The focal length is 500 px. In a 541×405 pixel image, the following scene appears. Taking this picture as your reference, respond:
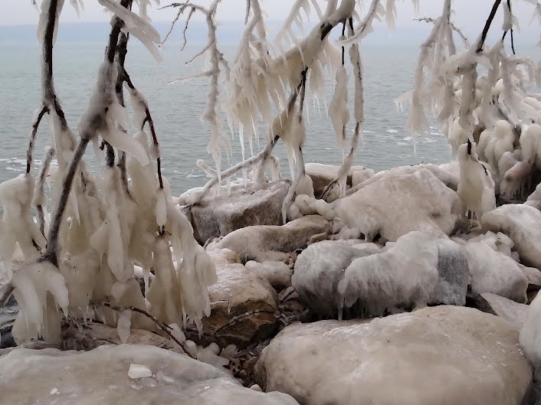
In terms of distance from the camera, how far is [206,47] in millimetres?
3793

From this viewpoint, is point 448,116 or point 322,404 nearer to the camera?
point 322,404

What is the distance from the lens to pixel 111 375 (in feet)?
4.98

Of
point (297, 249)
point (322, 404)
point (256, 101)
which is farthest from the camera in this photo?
point (297, 249)

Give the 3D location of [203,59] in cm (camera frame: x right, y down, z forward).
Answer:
(-56, -120, 421)

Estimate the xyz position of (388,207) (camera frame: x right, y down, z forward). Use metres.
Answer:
(0.82, 0.04, 3.40)

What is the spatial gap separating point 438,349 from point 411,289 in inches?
23.3

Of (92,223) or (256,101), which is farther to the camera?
(256,101)

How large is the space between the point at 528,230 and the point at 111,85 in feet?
9.11

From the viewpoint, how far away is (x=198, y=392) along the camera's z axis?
1453mm

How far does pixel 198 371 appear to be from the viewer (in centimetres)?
161

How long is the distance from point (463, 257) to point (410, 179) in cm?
119

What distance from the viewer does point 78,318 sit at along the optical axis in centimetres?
205

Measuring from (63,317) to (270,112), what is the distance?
1600 mm

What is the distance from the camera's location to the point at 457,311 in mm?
2063

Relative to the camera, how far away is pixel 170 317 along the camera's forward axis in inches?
81.4

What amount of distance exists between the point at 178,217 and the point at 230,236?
4.67 feet

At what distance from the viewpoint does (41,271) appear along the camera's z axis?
170 cm

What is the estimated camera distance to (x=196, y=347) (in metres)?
2.20

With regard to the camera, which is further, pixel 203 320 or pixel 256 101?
pixel 256 101

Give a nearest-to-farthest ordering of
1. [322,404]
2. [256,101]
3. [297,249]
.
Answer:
[322,404], [256,101], [297,249]

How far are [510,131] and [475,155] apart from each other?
299cm

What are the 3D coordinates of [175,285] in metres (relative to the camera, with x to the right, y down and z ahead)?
(-0.40, 0.34, 2.07)
